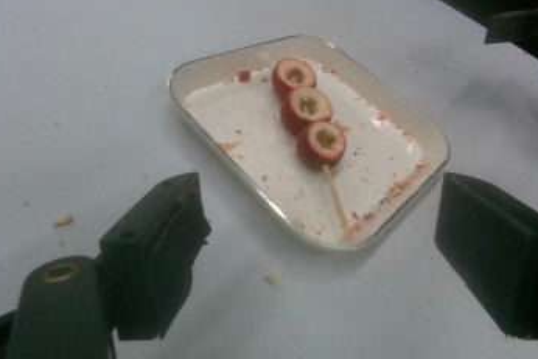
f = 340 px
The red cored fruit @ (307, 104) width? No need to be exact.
1 inch
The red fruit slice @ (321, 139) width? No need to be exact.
1 inch
